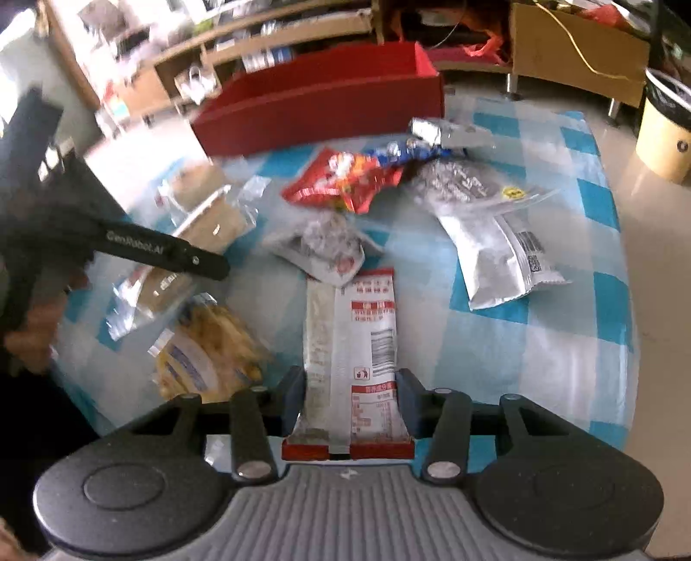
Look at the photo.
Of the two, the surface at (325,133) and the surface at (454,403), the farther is the surface at (325,133).
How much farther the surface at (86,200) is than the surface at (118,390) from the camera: 4.2 inches.
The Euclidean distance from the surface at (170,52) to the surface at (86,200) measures 46.2 inches.
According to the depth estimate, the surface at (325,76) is 16.1 inches from the camera.
